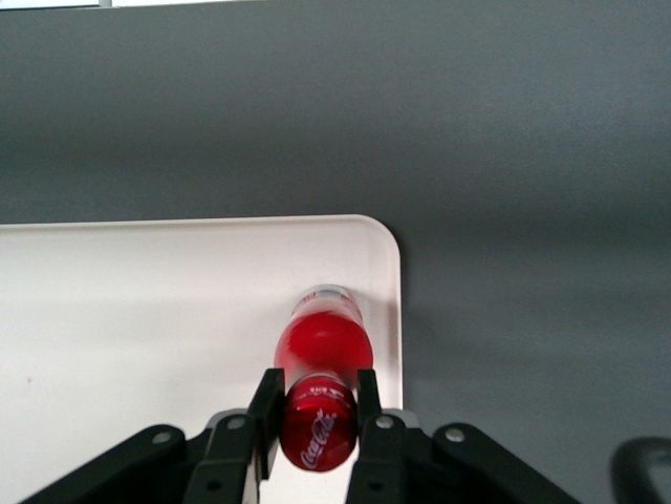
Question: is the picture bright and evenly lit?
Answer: not really, the lighting is soft and a bit dim, with the grey area looking darker in places.

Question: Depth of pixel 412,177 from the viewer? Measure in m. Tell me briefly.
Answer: It's about 0.317 meters away.

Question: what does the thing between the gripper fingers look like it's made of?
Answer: it looks like it's made of plastic, with a clear part near the far end.

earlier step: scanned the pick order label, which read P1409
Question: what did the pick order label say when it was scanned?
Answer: P1409

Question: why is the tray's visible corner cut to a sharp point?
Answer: it isn't sharp, the tray's visible corner is rounded.

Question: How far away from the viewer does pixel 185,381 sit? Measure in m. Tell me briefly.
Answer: Roughly 0.326 meters from the viewpoint.

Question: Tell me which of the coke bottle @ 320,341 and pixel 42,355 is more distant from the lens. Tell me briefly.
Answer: Pixel 42,355, I'd say.

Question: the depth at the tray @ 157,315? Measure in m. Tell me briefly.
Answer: Maybe 0.327 meters.

